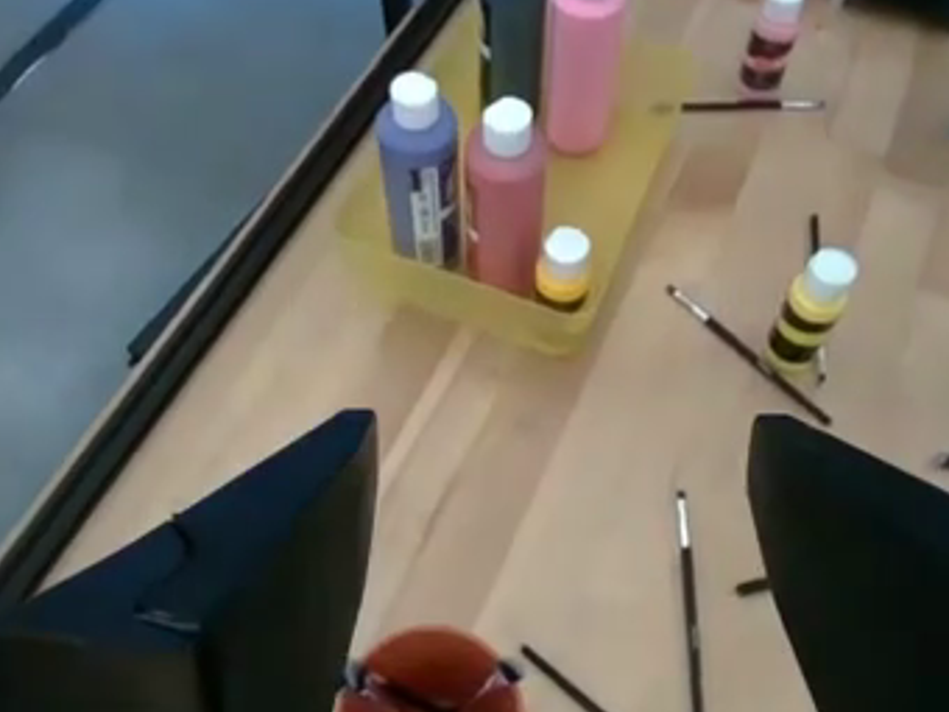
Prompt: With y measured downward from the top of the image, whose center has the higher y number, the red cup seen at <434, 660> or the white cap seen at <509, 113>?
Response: The red cup.

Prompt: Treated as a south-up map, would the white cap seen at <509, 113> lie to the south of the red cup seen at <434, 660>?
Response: Yes.

